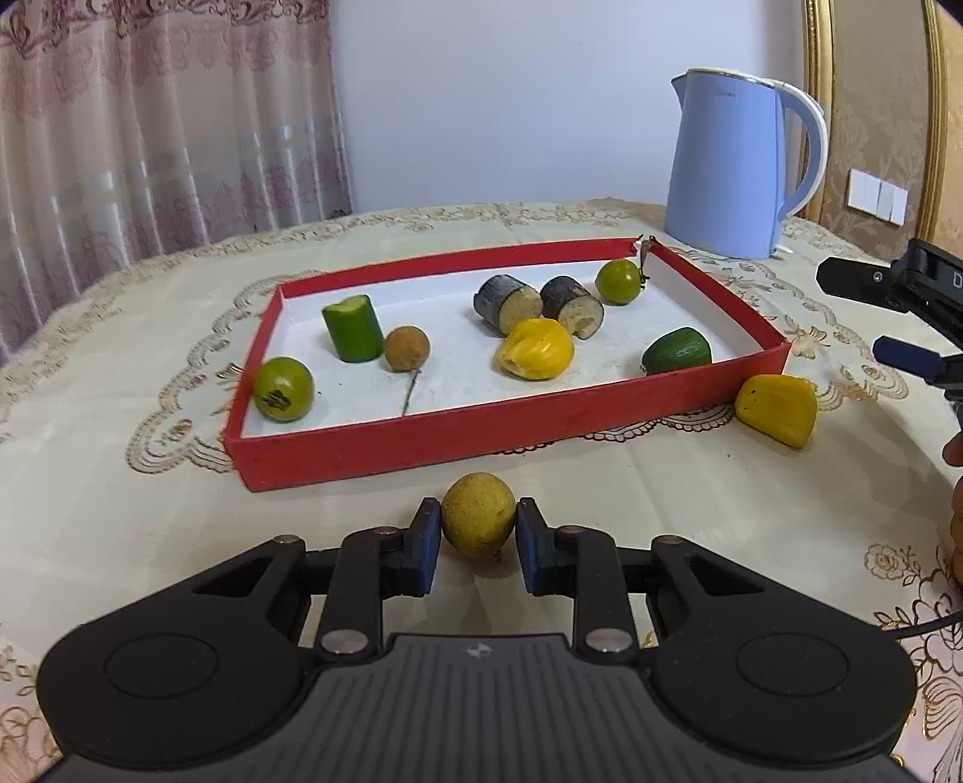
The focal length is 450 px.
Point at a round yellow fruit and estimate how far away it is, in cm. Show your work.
Location: (478, 513)
Opposite edges: (476, 558), (480, 472)
Size in the image = sqrt((480 - 476)^2 + (558 - 472)^2) = 86 px
True size ≈ 2.8 cm
Depth = focal length * true size / size in the image = 450 * 2.8 / 86 = 14.7 cm
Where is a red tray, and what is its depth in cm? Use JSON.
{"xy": [420, 434], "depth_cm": 19.3}
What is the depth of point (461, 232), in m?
0.505
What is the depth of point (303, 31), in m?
0.886
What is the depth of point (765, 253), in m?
0.457
